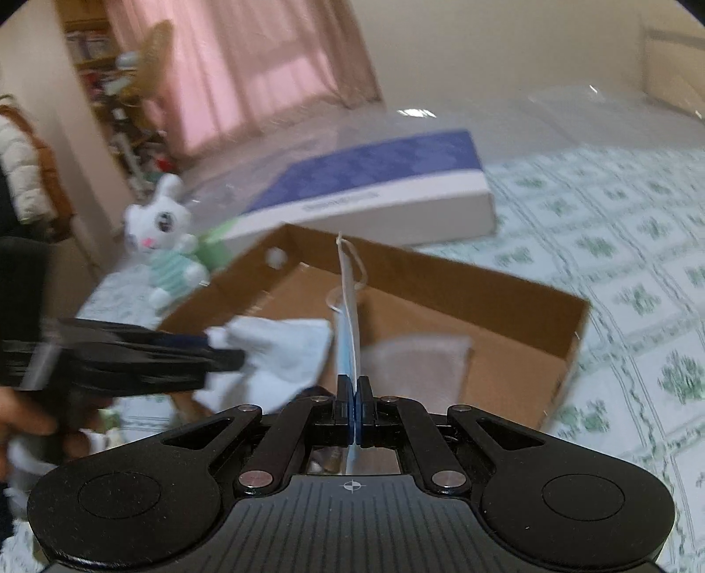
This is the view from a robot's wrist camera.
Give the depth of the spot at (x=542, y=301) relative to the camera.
19.3 cm
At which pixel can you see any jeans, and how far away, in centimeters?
Not in this picture
